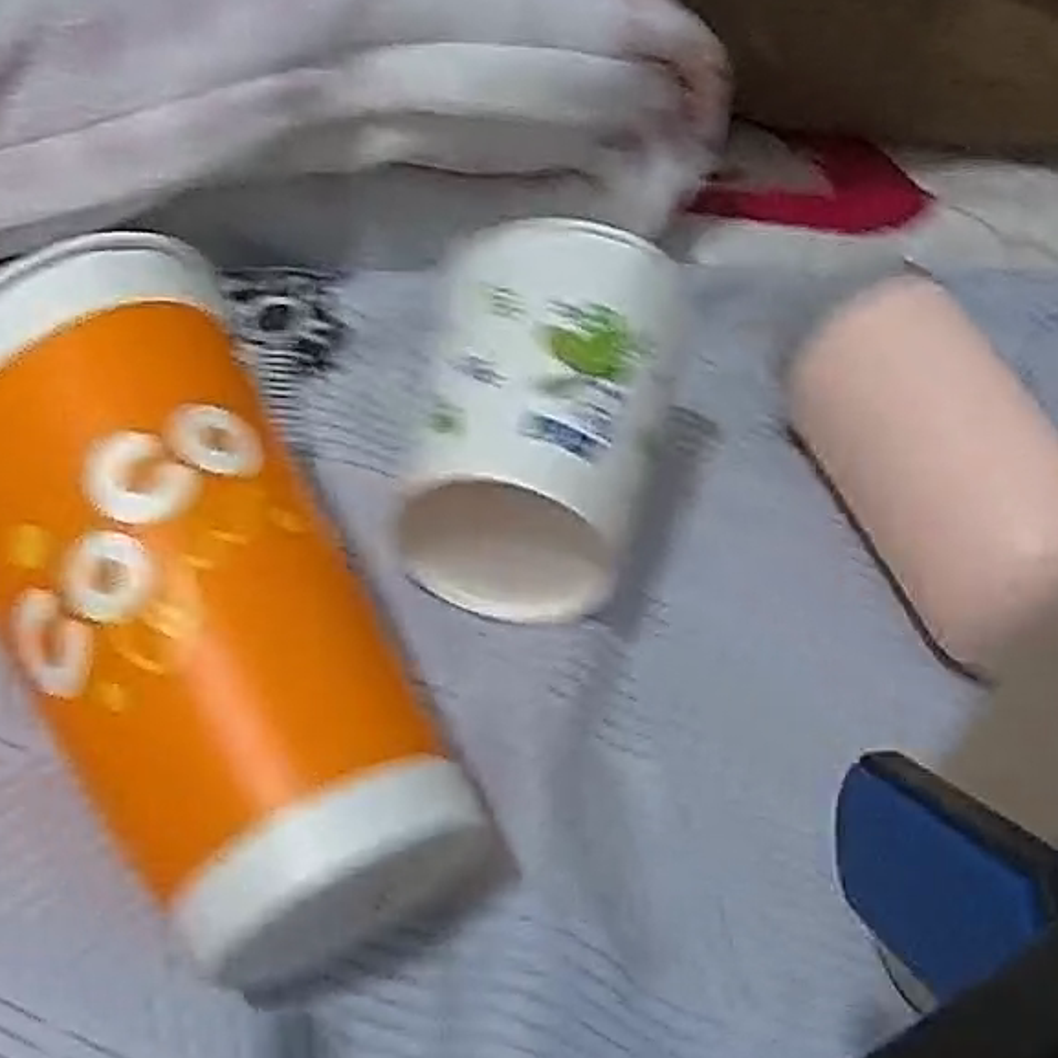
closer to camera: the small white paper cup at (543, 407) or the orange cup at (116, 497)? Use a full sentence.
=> From the camera's viewpoint, the closer of the small white paper cup at (543, 407) and the orange cup at (116, 497) is the orange cup.
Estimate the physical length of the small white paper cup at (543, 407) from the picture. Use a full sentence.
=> The physical length of the small white paper cup at (543, 407) comes to roughly 0.098 metres.
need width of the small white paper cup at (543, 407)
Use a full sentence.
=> To fit around the small white paper cup at (543, 407), the fingers should spread 0.055 metres.
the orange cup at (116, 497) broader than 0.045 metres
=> Yes
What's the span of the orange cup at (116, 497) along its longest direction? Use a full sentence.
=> A ruler laid along the orange cup at (116, 497) would read about 0.147 metres.
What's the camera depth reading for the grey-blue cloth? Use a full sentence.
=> Seen from the camera, the grey-blue cloth lies at a depth of 0.262 metres.
